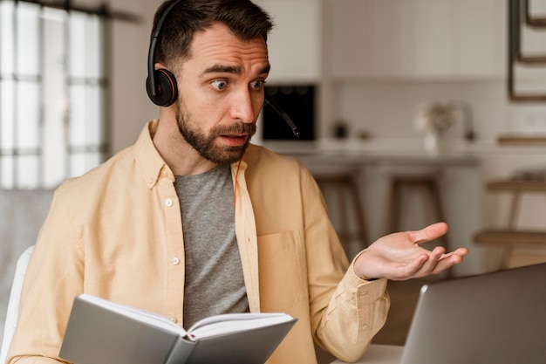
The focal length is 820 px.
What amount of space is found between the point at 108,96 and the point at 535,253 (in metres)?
4.09

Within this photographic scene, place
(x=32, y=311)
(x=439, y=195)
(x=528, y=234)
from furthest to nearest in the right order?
(x=439, y=195)
(x=528, y=234)
(x=32, y=311)

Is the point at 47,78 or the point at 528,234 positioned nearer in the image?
the point at 528,234

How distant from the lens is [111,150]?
24.7 ft

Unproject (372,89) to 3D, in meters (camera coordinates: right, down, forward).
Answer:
(1.08, -1.00, 8.91)

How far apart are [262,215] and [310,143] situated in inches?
268

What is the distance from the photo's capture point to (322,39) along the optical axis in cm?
847

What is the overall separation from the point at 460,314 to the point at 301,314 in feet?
2.31

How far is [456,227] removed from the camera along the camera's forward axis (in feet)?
20.7

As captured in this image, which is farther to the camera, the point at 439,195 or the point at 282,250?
the point at 439,195

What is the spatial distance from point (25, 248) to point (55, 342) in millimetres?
654

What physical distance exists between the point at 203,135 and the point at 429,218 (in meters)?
4.96

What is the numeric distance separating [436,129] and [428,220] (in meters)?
1.25

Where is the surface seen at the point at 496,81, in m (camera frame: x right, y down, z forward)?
(2.29, -1.03, 8.42)

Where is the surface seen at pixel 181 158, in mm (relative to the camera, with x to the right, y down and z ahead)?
(-190, -49, 1712)

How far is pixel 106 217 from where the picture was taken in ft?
5.30

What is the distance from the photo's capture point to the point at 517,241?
451 centimetres

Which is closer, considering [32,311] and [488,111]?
[32,311]

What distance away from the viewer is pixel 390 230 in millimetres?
6418

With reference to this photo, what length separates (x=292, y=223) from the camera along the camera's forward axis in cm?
177

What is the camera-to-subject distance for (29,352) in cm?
149

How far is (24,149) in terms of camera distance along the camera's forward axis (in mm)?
6445

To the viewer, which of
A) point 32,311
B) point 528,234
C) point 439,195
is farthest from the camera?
point 439,195
